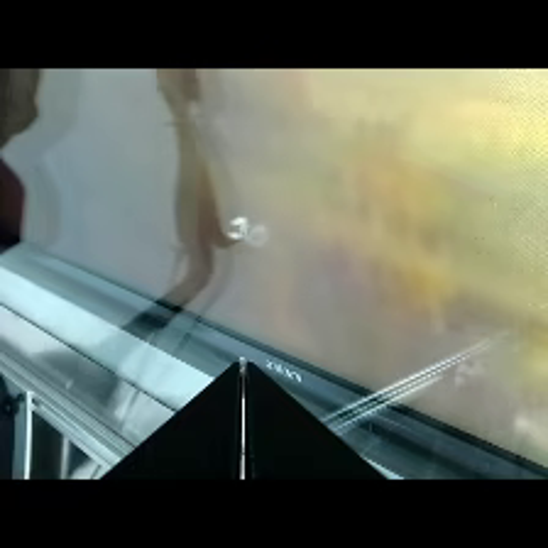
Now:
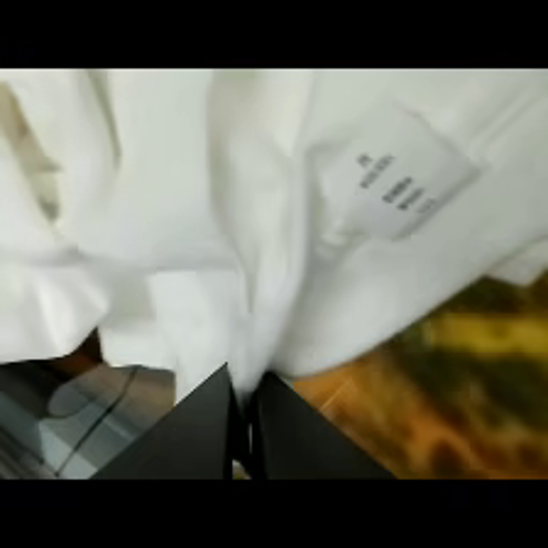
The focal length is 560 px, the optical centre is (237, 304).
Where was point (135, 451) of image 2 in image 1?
on the gripper
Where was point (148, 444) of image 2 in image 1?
on the gripper
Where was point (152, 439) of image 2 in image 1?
on the gripper
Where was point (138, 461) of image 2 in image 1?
on the gripper
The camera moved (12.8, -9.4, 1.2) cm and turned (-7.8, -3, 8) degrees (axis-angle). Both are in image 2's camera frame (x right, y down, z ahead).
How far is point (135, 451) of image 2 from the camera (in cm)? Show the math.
In image 1: it moves with the camera, so can't triangulate
Depth by eye: about 13.3 cm
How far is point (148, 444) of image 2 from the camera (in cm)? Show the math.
In image 1: it moves with the camera, so can't triangulate
Depth by eye: about 13.6 cm
